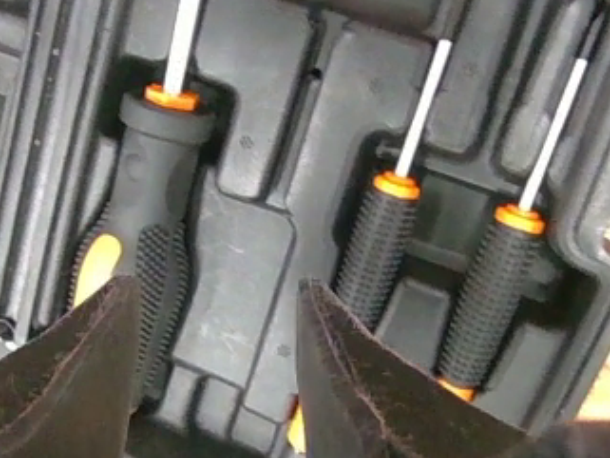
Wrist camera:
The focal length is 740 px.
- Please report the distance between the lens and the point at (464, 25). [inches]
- 6.8in
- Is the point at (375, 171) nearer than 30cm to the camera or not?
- yes
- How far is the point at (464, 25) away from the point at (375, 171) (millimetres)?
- 42mm
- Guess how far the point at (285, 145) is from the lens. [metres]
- 0.192m
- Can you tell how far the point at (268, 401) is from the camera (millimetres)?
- 203mm
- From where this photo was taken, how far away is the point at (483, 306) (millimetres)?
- 182mm
